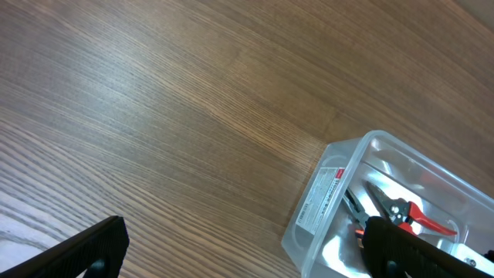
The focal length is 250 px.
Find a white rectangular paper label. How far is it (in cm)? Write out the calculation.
Pixel: (329, 174)
Endpoints: (304, 228), (332, 167)
Size in the image = sqrt((332 - 304)^2 + (228 - 167)^2) = 67 px
Physical size ≈ 7.8 cm
Depth = focal length * physical size / size in the image = 250 * 7.8 / 67 = 29.1 cm
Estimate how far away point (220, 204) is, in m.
0.33
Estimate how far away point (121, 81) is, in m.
0.31
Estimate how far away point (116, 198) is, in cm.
30.0
